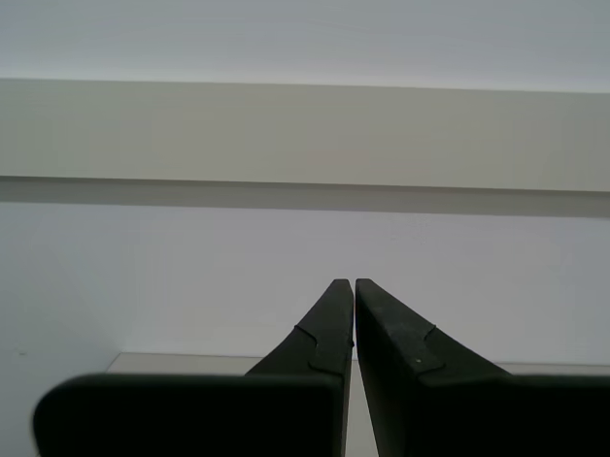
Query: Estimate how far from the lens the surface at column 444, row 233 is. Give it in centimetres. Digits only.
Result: 54.1
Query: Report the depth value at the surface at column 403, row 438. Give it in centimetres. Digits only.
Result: 6.3
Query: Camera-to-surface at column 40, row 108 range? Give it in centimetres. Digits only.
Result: 44.1
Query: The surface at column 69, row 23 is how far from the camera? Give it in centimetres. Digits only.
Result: 44.2
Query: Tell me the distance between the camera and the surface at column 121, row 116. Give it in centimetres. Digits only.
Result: 44.1
